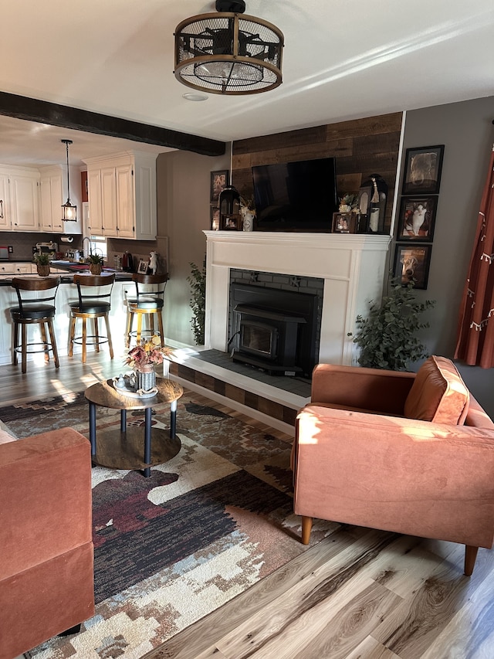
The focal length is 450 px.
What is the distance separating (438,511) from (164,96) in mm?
3283

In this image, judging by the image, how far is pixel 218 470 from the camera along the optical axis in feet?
9.80

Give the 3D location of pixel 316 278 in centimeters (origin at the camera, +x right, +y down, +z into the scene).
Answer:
(61, -45, 400)

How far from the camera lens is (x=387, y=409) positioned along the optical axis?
9.50 feet

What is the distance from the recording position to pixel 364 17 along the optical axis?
6.87 feet

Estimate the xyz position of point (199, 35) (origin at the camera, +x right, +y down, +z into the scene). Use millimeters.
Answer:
(-206, -1276, 1963)

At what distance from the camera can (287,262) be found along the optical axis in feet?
13.7

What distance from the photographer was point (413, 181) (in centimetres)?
354

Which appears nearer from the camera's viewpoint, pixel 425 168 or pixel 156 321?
pixel 425 168

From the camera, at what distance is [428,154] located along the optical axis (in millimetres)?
3436

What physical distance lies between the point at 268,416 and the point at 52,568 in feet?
7.79

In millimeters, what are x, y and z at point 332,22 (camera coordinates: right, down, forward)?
(406, -1460, 2154)

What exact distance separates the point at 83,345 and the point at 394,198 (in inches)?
142

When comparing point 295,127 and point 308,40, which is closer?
point 308,40

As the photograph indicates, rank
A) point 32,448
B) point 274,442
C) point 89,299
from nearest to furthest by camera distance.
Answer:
point 32,448 → point 274,442 → point 89,299

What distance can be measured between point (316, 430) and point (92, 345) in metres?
4.30

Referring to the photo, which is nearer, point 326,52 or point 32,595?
point 32,595

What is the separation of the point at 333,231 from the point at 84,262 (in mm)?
4906

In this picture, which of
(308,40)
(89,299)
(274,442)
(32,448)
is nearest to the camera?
(32,448)

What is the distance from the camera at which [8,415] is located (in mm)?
3725

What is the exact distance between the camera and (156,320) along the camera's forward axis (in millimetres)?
6273

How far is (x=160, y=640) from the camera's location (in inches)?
68.5

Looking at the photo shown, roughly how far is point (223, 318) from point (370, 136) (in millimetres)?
2301
